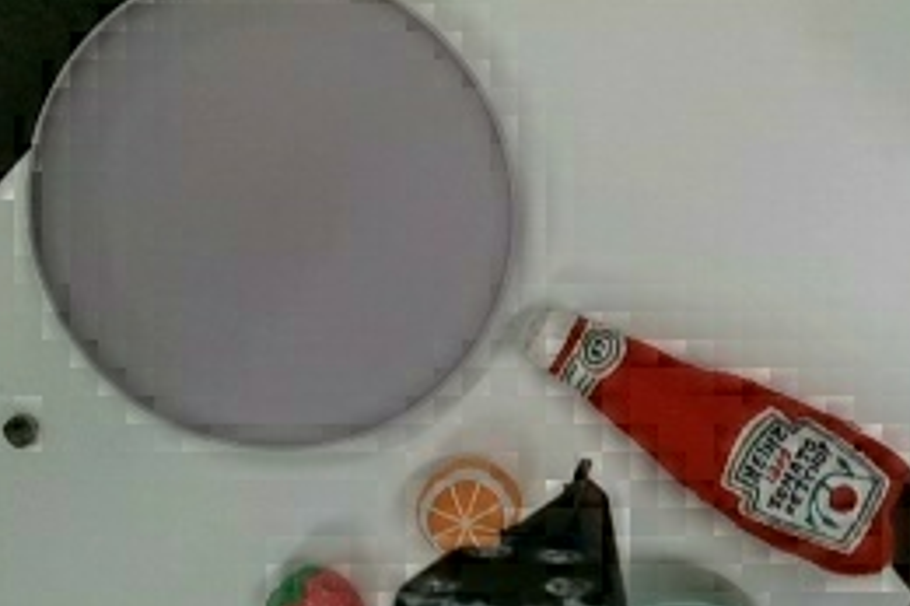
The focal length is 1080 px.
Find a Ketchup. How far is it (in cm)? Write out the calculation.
Location: (782, 464)
Edges: (693, 488), (740, 379)
Size in pixels = √((740 - 693)² + (488 - 379)²) = 119 px
Real size ≈ 5.8 cm
Depth = focal length × real size / size in pixels = 1080 × 5.8 / 119 = 52.6 cm
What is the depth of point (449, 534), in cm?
55.5
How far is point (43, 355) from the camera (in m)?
0.553
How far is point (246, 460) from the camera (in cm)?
55.6
